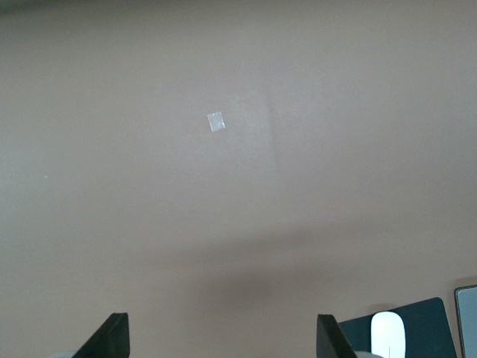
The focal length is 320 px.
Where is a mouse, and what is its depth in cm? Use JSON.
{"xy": [389, 341], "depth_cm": 56.5}
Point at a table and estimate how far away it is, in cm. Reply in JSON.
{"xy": [167, 181], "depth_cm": 56.8}
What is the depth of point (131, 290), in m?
0.592
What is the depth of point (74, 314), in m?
0.602
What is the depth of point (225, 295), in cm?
58.5
